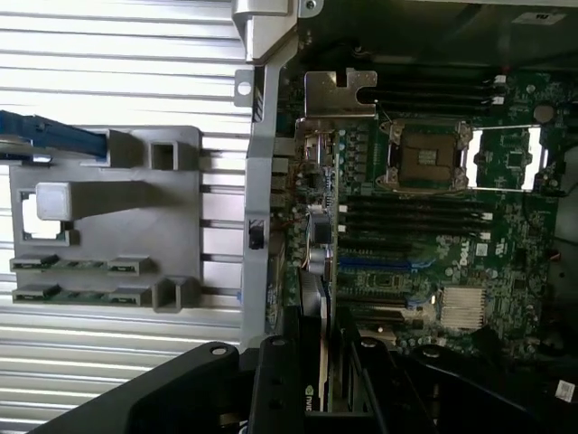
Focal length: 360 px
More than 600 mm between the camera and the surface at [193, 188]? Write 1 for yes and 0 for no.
0

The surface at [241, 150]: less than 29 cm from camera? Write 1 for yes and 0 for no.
0

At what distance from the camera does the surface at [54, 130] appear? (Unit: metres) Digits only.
0.285

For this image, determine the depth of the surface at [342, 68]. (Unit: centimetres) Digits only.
36.6

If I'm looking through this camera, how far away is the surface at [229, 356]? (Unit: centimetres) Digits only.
10.0

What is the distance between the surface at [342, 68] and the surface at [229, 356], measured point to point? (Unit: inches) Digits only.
13.3

